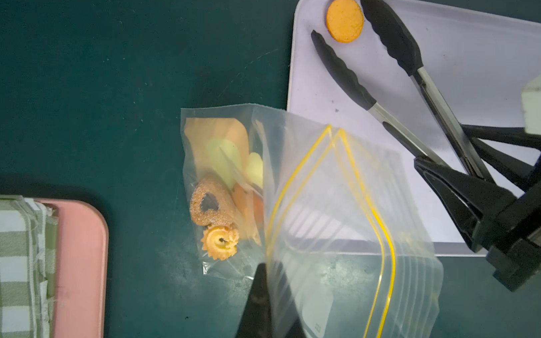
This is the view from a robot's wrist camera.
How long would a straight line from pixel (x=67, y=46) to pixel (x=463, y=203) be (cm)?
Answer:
around 38.1 cm
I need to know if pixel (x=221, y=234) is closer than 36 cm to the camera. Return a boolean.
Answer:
true
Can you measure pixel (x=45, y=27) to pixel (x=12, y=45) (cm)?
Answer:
around 3.4 cm
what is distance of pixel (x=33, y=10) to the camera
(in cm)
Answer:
around 19.7 cm
